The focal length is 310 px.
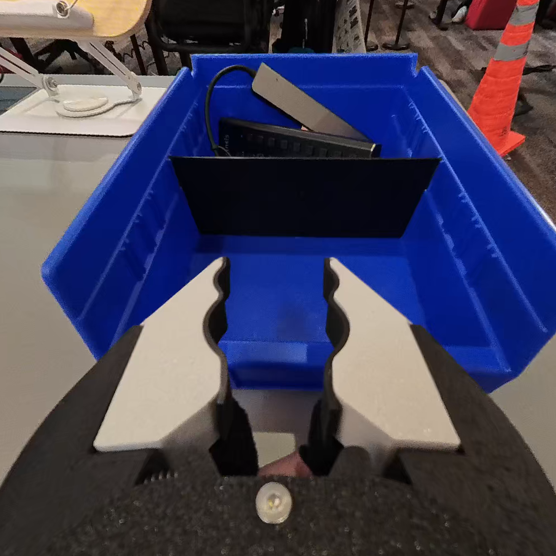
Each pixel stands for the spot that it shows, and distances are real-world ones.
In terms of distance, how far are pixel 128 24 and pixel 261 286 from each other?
301 mm

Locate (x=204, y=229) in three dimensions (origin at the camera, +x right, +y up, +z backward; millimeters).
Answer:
(-66, 43, -280)

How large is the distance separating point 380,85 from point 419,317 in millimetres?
233

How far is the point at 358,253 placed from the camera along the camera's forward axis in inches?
10.49

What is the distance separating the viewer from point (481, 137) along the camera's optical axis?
18.9 centimetres

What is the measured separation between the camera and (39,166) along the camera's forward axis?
37.4cm

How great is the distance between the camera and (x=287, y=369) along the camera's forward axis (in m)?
0.151

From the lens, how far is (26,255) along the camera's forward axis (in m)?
0.274

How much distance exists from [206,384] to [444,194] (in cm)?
21.1

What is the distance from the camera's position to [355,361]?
79 millimetres

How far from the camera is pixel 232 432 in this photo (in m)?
0.170

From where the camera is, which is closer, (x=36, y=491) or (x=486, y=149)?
(x=36, y=491)

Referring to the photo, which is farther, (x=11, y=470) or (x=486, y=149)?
(x=486, y=149)

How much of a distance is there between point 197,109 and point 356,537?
0.323m

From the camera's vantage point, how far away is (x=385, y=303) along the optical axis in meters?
0.101

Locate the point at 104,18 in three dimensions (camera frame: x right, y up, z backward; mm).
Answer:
(-172, 257, -319)

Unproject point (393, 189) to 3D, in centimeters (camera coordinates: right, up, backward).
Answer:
(8.9, 6.7, -23.7)

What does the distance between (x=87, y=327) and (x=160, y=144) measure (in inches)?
5.61

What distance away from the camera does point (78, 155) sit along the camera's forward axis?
1.282 ft

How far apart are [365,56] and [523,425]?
32.2 centimetres
